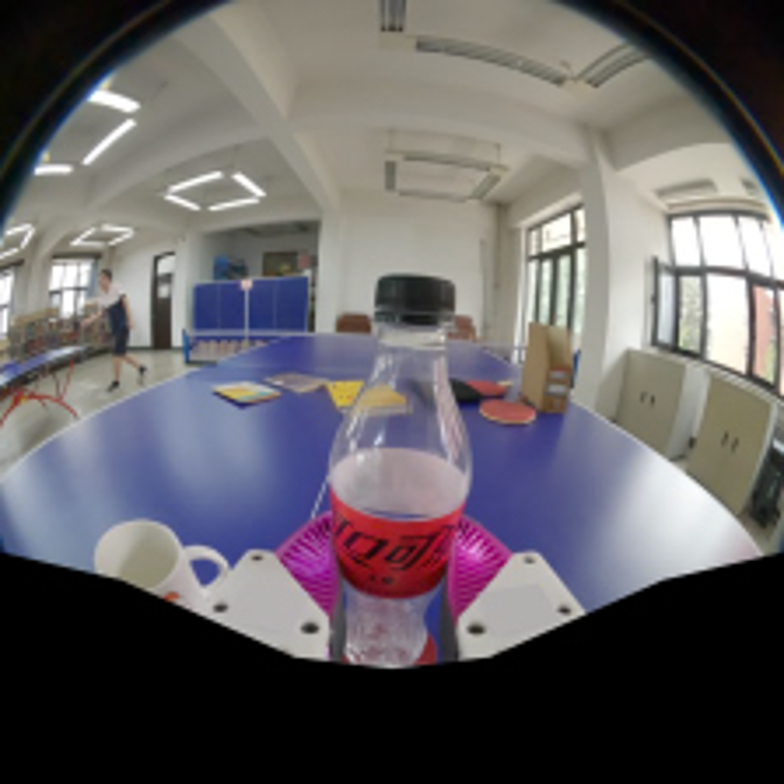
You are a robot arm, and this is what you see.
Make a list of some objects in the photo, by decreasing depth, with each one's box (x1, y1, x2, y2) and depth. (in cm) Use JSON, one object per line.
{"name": "brown chair", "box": [448, 315, 476, 343], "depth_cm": 613.3}
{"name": "brown chair", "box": [336, 312, 371, 332], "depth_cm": 592.4}
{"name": "red table tennis paddle", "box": [466, 382, 508, 399], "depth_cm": 99.2}
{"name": "yellow book", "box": [326, 382, 364, 410], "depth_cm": 86.5}
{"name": "brown cardboard file box", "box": [522, 322, 574, 413], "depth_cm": 80.6}
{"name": "red table tennis paddle", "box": [480, 399, 536, 424], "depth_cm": 79.9}

